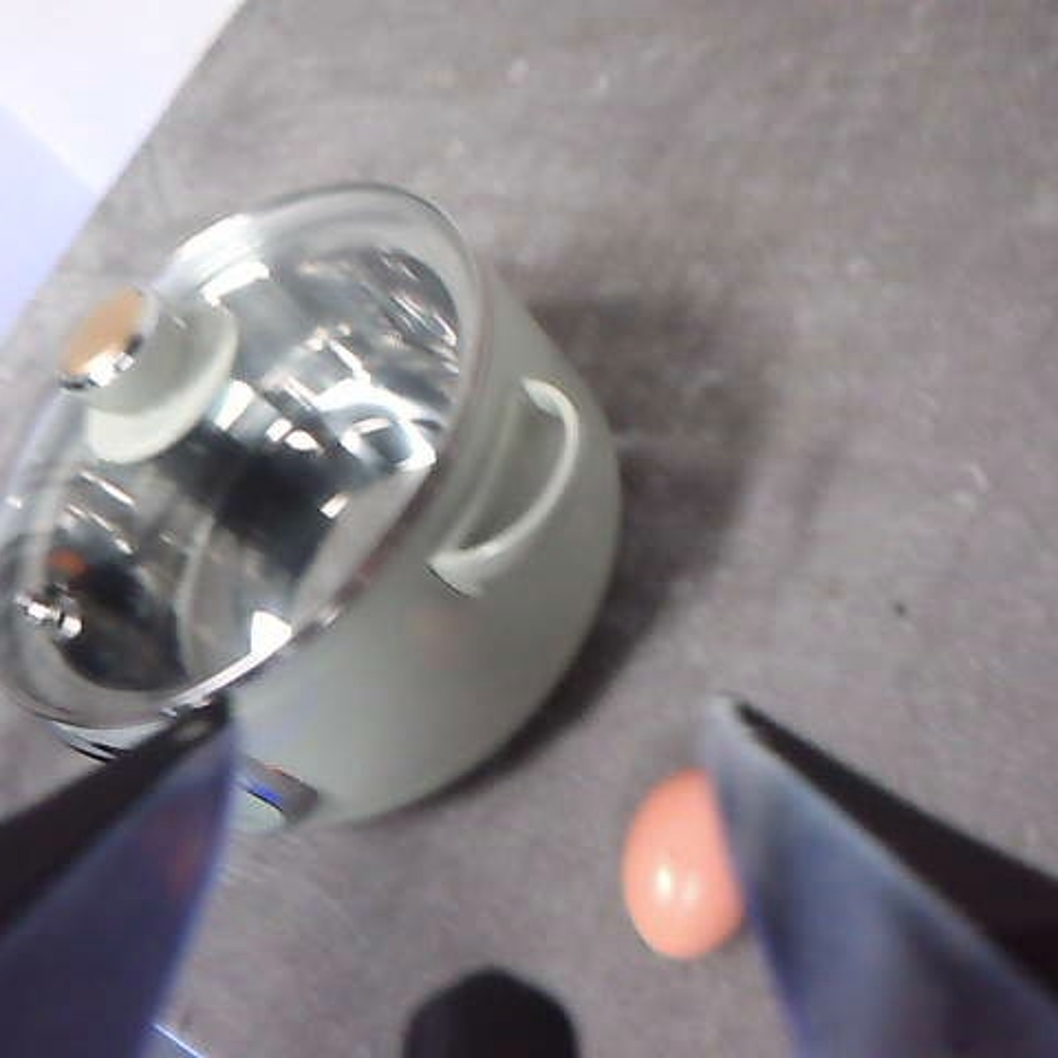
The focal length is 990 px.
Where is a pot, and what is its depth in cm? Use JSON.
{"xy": [309, 486], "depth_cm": 49.3}
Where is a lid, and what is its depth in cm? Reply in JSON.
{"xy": [250, 413], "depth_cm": 47.2}
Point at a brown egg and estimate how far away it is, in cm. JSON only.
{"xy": [682, 882], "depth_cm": 31.1}
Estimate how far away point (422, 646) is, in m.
0.325
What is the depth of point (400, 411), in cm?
47.2
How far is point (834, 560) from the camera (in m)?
0.373
